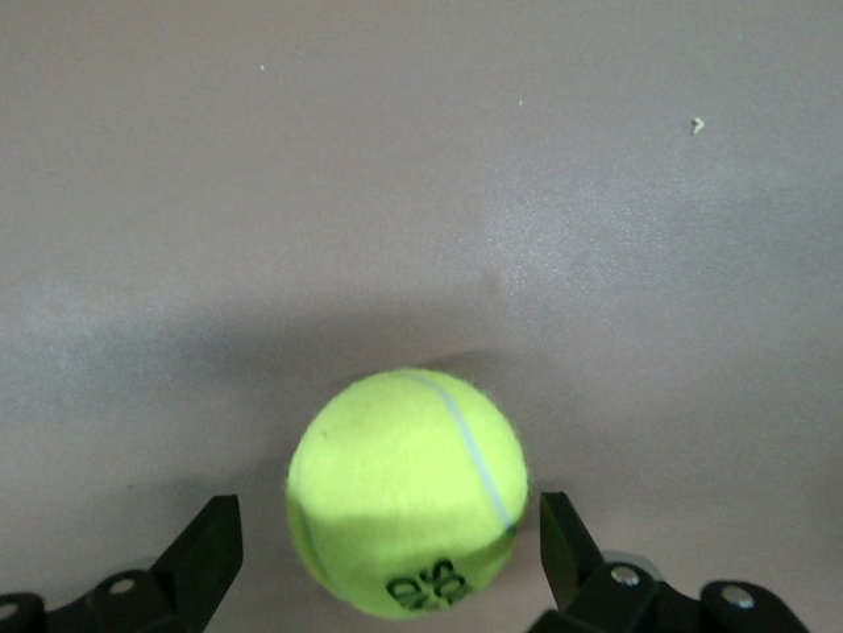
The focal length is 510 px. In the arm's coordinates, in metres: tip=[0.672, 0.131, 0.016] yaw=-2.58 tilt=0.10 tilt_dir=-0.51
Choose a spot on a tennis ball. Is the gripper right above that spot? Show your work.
Tennis ball: at (408, 478)
Going straight down, the gripper lands at: (391, 504)
Offset right in the image ~ 0.009 m
Offset up in the image ~ 0.019 m
Image right, in the arm's axes = (cos(yaw), sin(yaw)) = (cos(-2.58), sin(-2.58)) = (-0.846, -0.533)
Image up, in the arm's axes = (-sin(yaw), cos(yaw)) = (0.533, -0.846)
Move = offset right * image right + offset up * image up = 0.009 * (-0.846, -0.533) + 0.019 * (0.533, -0.846) = (0.003, -0.021) m
Target = tip + move = (0.672, 0.131) + (0.003, -0.021) = (0.675, 0.110) m
Distance to move = sqrt(0.003**2 + (-0.021)**2) = 0.021 m
Lined up (within 0.02 m)? 0.021 >= 0.02, so no
